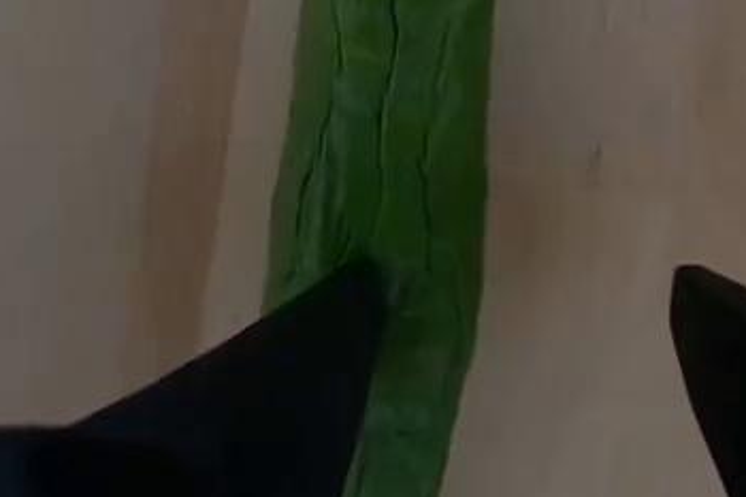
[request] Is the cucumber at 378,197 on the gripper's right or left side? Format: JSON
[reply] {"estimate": "left"}
